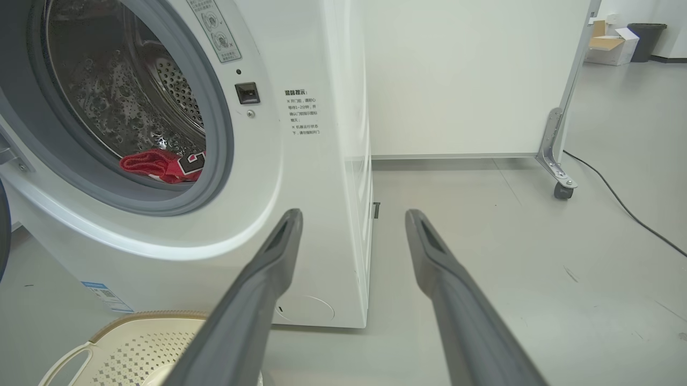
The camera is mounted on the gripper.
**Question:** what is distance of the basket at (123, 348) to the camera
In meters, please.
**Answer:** 0.421 m

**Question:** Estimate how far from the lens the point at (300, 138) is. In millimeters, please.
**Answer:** 269 mm

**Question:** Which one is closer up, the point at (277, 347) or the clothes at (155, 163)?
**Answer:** The clothes at (155, 163)

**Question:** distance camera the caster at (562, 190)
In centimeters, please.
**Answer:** 75.1 cm

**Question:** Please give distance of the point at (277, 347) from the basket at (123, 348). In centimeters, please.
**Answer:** 25.7 cm

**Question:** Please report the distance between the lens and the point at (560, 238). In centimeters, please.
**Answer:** 65.5 cm

